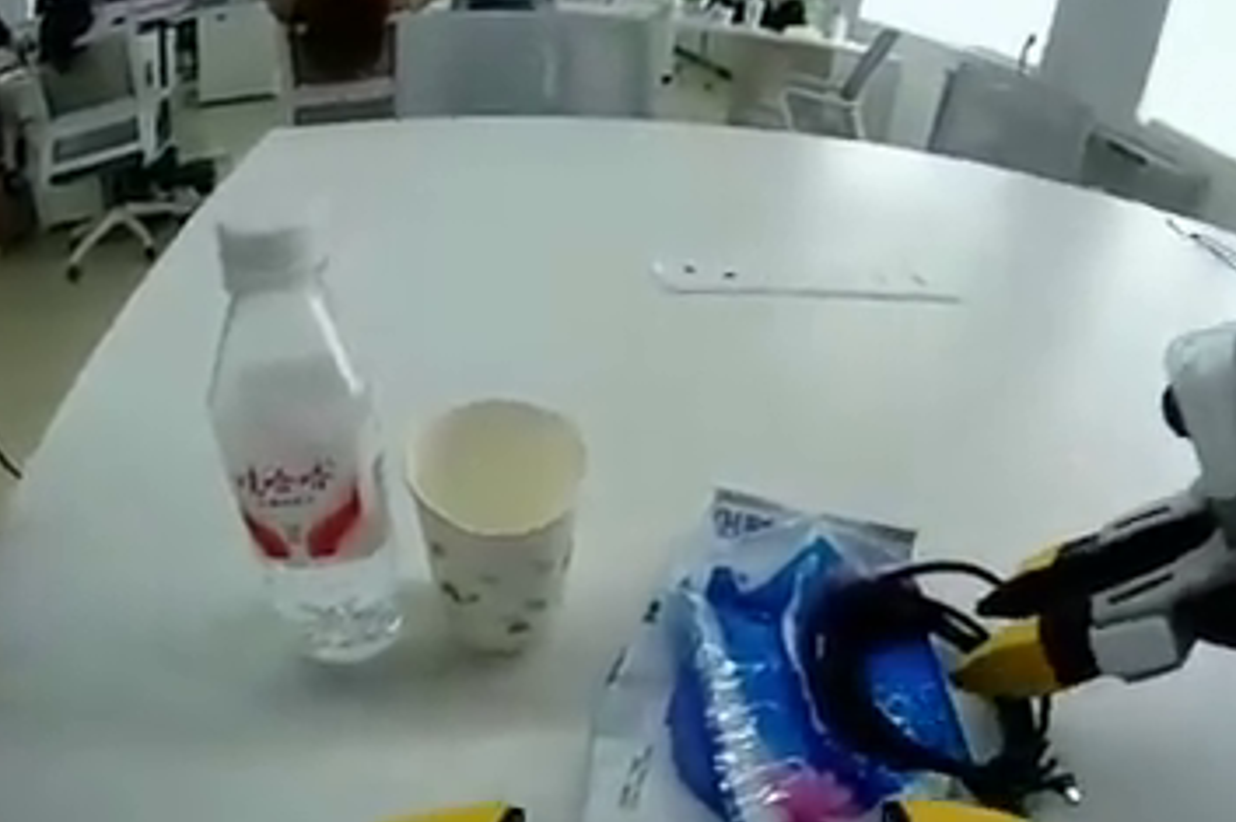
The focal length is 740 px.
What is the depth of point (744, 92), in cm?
377.1
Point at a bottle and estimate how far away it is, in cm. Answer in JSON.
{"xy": [299, 438], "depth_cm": 19.5}
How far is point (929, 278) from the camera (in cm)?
68.5
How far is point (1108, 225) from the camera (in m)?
1.120
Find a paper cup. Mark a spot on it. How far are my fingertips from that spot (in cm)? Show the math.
Where the fingertips would meet: pixel (692, 773), depth ≈ 12.4 cm
Paper cup: pixel (498, 466), depth ≈ 27.1 cm
Forward = object depth − fingertip depth = 27.1 − 12.4 = 14.7 cm
Right of the fingertips ≈ -7.5 cm
Down from the fingertips ≈ -5.9 cm
Total distance = √(forward² + right² + down²) = √(14.7² + (-7.5)² + (-5.9)²) = 17.5 cm
